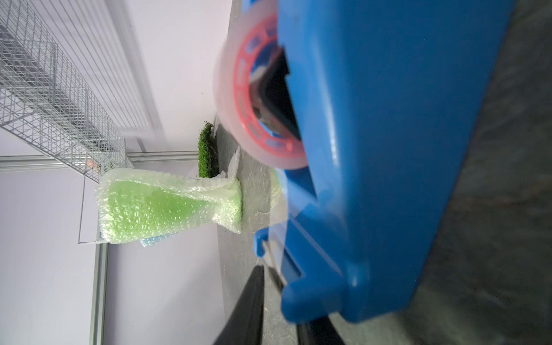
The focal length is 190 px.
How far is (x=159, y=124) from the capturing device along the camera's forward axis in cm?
62.8

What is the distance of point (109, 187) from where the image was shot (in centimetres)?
23.3

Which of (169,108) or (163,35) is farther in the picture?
(169,108)

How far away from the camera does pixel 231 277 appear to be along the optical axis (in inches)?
18.83

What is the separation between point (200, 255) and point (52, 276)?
1.440ft

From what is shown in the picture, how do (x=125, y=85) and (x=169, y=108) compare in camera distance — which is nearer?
(x=125, y=85)

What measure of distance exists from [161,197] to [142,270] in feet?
2.078

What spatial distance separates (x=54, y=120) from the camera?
457mm

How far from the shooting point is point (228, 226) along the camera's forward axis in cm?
32.9

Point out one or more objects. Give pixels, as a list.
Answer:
- blue tape dispenser (388,149)

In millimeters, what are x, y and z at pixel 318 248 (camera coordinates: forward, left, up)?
(70, -15, -25)

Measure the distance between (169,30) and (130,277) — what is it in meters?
0.752

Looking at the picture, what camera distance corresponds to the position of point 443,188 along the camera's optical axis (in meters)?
0.053

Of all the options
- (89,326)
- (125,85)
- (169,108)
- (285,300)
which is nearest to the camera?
(285,300)

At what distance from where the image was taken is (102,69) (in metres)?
0.416

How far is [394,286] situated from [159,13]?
448 mm

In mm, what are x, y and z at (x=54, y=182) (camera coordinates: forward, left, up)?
(694, 788, -34)

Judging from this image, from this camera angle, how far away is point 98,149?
1.905 feet
